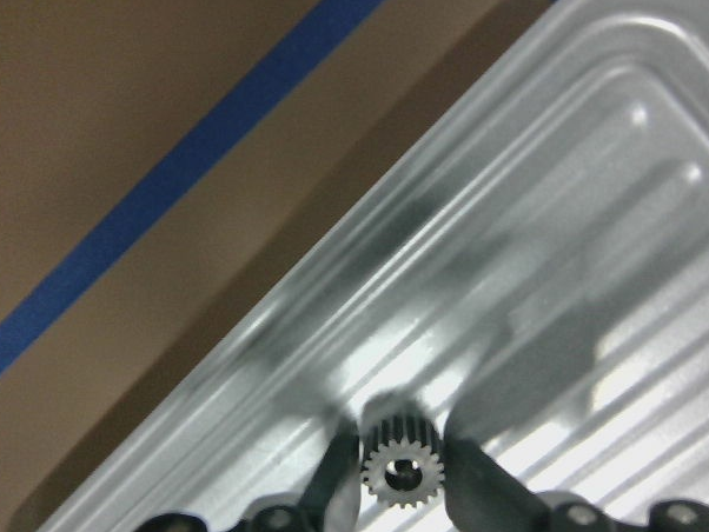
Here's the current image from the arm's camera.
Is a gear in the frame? Yes.
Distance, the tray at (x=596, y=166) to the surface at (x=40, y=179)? Approx. 13.9cm.
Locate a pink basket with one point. I don't see any pink basket in this image.
